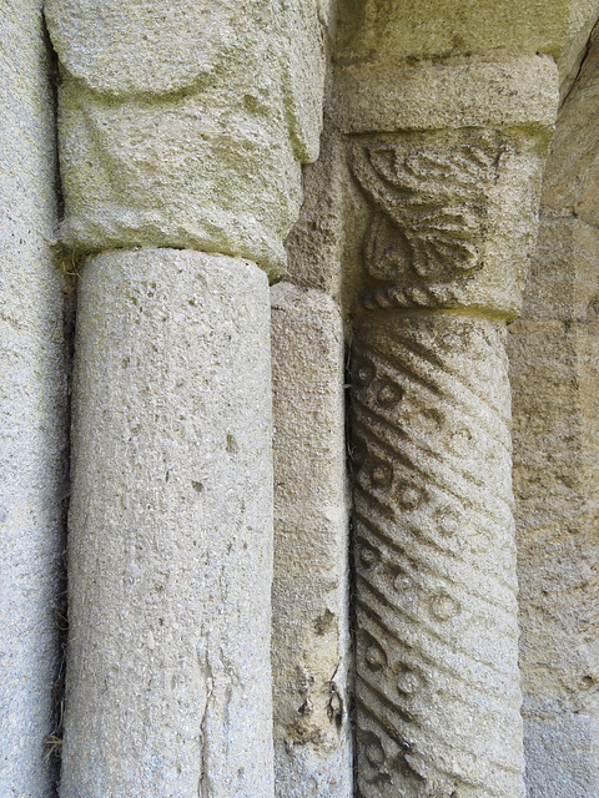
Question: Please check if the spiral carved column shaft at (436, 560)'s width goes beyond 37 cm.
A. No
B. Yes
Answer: A

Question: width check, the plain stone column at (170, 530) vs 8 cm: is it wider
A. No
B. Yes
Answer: B

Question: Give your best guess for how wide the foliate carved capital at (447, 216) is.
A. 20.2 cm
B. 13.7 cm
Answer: A

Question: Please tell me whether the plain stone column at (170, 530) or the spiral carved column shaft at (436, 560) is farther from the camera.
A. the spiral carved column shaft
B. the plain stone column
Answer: A

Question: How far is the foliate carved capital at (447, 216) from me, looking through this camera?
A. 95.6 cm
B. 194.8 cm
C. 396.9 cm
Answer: A

